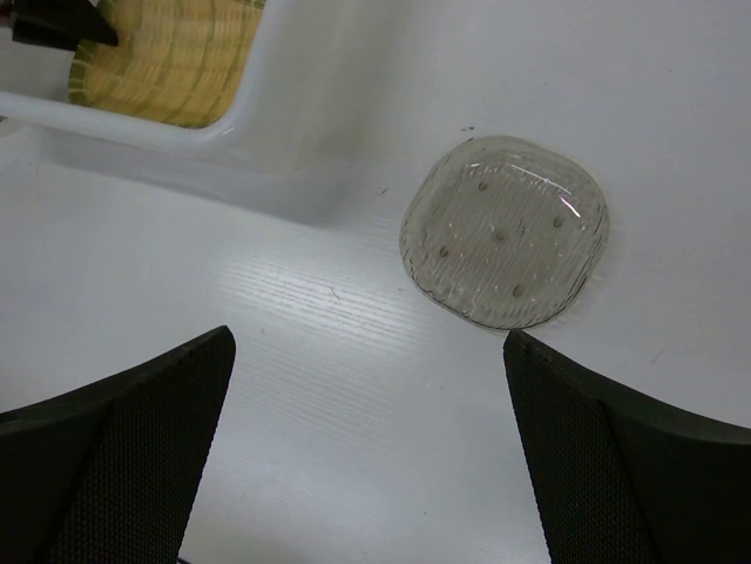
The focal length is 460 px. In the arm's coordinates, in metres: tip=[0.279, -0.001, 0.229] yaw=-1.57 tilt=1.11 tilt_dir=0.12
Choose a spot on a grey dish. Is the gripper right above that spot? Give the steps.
Grey dish: at (505, 229)
Spot straight below the gripper: (445, 364)
Error right in the image ≈ 0.050 m
Error up in the image ≈ 0.104 m
Image right, in the arm's axes = (cos(yaw), sin(yaw)) = (cos(-1.57), sin(-1.57)) = (0.001, -1.000)
Image up, in the arm's axes = (-sin(yaw), cos(yaw)) = (1.000, 0.001)
Move = error right * image right + error up * image up = 0.050 * (0.001, -1.000) + 0.104 * (1.000, 0.001) = (0.104, -0.050) m
Target = tip + move = (0.279, -0.001) + (0.104, -0.050) = (0.383, -0.051) m
Distance to move = sqrt(0.104^2 + (-0.050)^2) = 0.115 m
Lined up (within 0.02 m)? 0.115 >= 0.02, so no
